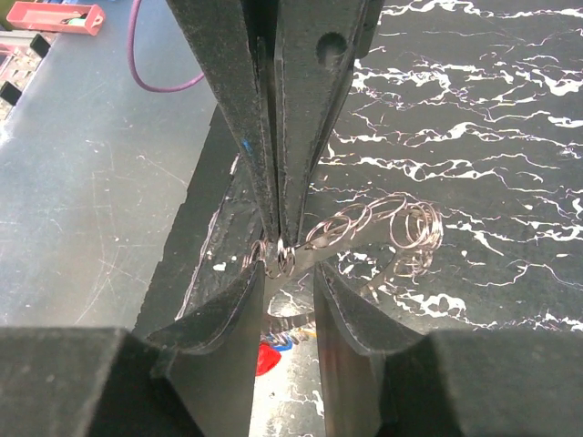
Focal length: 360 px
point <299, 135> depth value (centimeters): 11
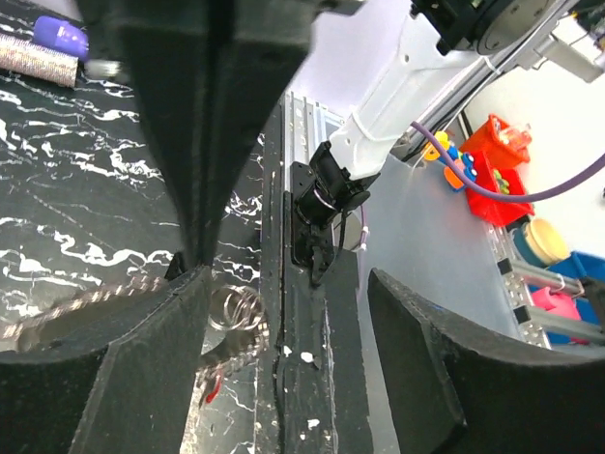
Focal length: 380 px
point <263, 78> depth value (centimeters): 11
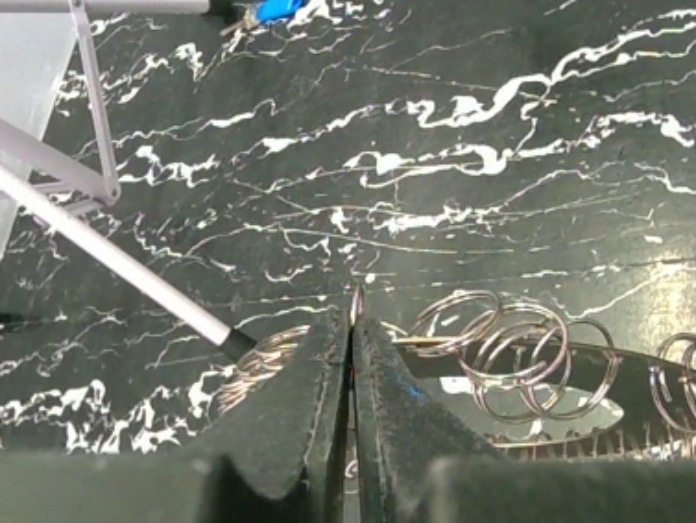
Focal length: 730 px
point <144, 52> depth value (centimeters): 72
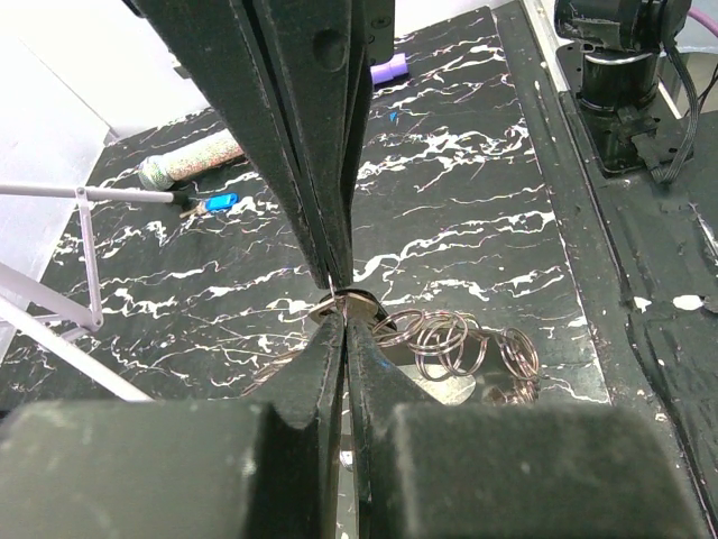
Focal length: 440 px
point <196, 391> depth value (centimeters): 44
